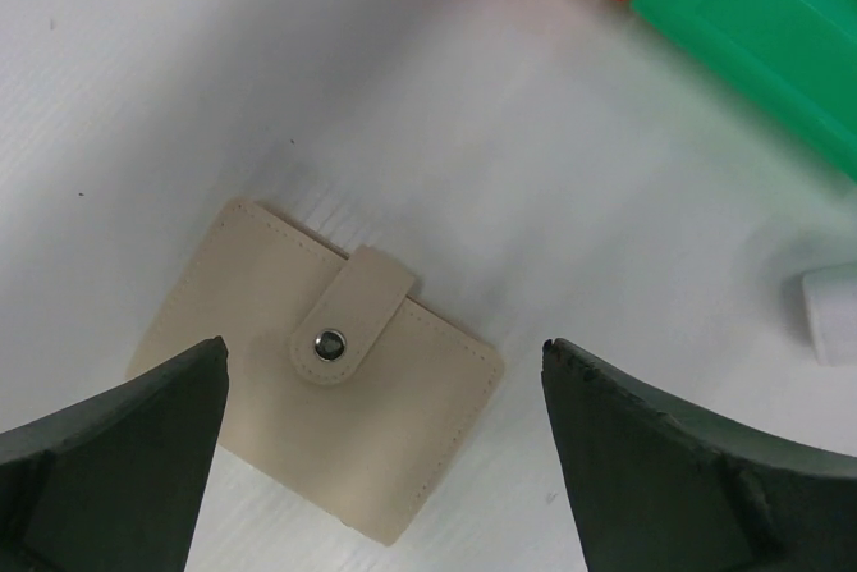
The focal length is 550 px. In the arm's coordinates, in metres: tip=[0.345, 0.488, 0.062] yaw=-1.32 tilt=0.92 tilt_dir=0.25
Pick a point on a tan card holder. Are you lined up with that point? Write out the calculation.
Tan card holder: pixel (362, 381)
Where the gripper would land if lowered straight down: (384, 340)
Offset right in the picture ~ -0.008 m
Offset up in the picture ~ -0.014 m
Picture right, in the arm's axes = (cos(yaw), sin(yaw)) = (cos(-1.32), sin(-1.32)) = (0.248, -0.969)
Picture up, in the arm's axes = (-sin(yaw), cos(yaw)) = (0.969, 0.248)
Move = offset right * picture right + offset up * picture up = -0.008 * (0.248, -0.969) + (-0.014) * (0.969, 0.248) = (-0.016, 0.004) m
Target = tip + move = (0.345, 0.488) + (-0.016, 0.004) = (0.329, 0.492) m
Distance to move = sqrt((-0.016)**2 + 0.004**2) = 0.016 m
Lined up (within 0.02 m)? 0.016 < 0.02, so yes
